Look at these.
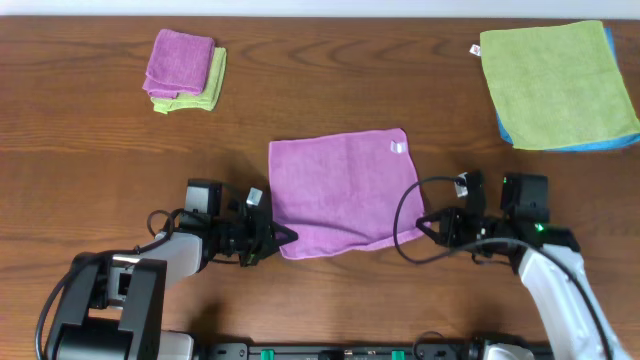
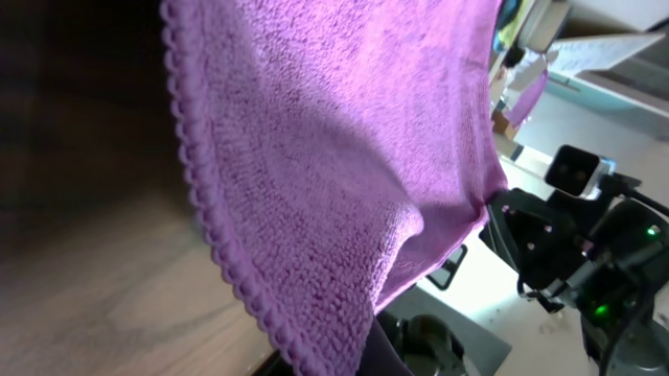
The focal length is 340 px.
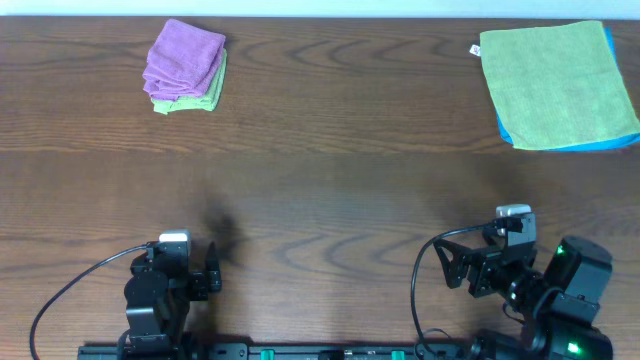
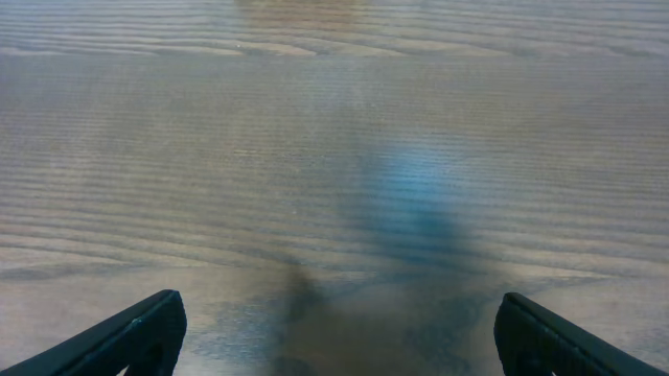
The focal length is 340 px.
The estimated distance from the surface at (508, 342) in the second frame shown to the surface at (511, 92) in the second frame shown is 1.657 m.
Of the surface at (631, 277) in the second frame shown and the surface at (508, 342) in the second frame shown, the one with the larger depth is the surface at (508, 342) in the second frame shown.
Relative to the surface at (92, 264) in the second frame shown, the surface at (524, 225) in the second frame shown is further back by 0.232 m.
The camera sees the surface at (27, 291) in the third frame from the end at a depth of 0.064 m.
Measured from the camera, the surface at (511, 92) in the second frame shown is 1.281 m away.
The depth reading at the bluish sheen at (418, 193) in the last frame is 0.211 m.
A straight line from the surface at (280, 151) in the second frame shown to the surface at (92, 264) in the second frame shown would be 0.056 m long.
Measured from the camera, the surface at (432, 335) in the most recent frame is 0.170 m away.
